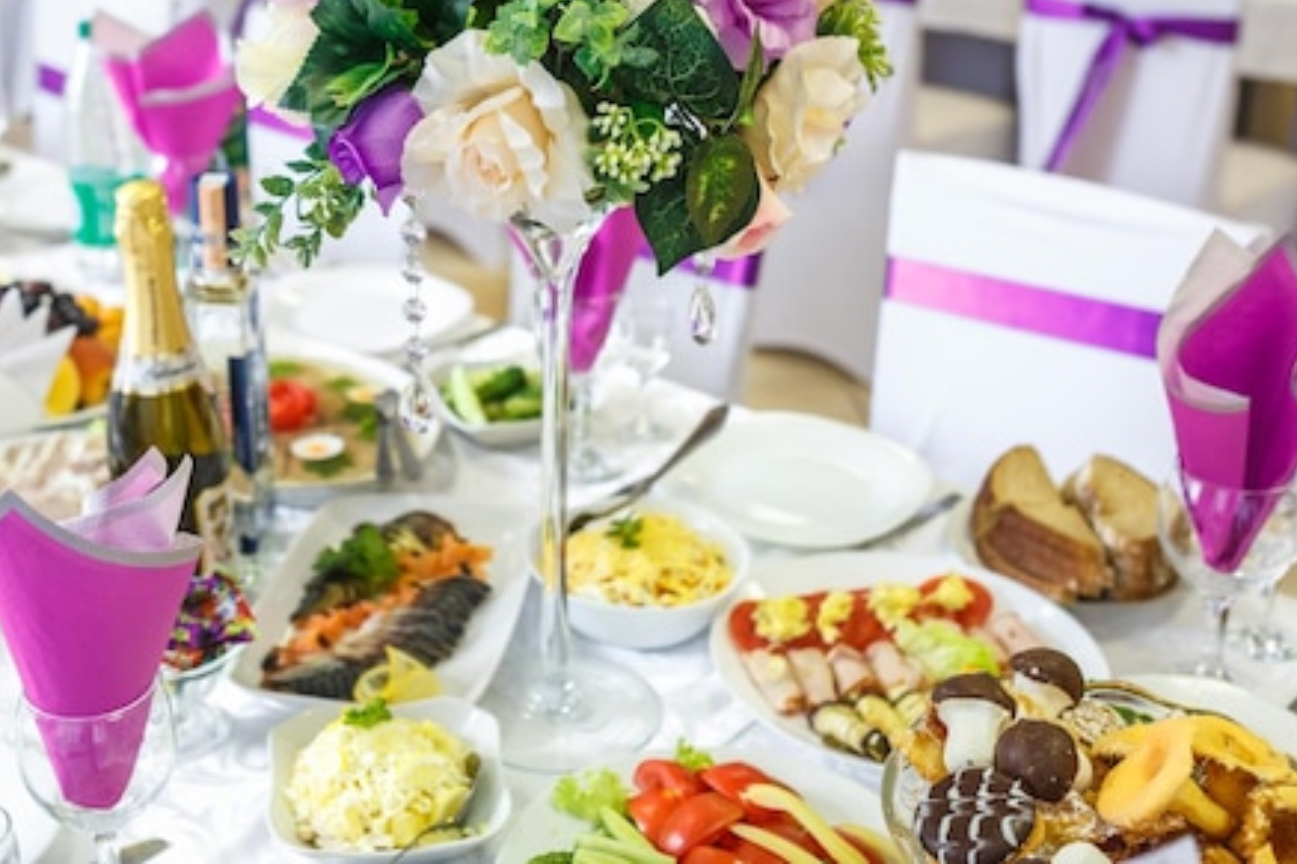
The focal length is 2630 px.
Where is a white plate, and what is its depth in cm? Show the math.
Pixel: (874, 574)
Edges: (713, 627), (1072, 616)
Size in pixels = √((1072 − 713)² + (627 − 616)²) = 359 px
Actual size ≈ 28.7 cm
Distance from the camera = focal length × actual size / size in pixels = 2630 × 28.7 / 359 = 210.3 cm
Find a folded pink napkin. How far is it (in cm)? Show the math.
Pixel: (90, 607)
Edges: (84, 806), (93, 500)
Size in pixels = √((93 − 84)² + (806 − 500)²) = 306 px
Actual size ≈ 19.6 cm
Distance from the camera = focal length × actual size / size in pixels = 2630 × 19.6 / 306 = 168.5 cm
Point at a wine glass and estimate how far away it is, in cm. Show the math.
Pixel: (1221, 544)
Edges: (1194, 672), (1248, 488)
Size in pixels = √((1248 − 1194)² + (672 − 488)²) = 192 px
Actual size ≈ 14.4 cm
Distance from the camera = focal length × actual size / size in pixels = 2630 × 14.4 / 192 = 197.2 cm
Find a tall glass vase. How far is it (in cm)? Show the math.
Pixel: (556, 675)
Edges: (550, 230), (568, 770)
Size in pixels = √((568 − 550)² + (770 − 230)²) = 540 px
Actual size ≈ 40.5 cm
Distance from the camera = focal length × actual size / size in pixels = 2630 × 40.5 / 540 = 197.2 cm
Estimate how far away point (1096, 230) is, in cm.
243.3
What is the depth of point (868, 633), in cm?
198.7
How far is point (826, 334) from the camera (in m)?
4.057
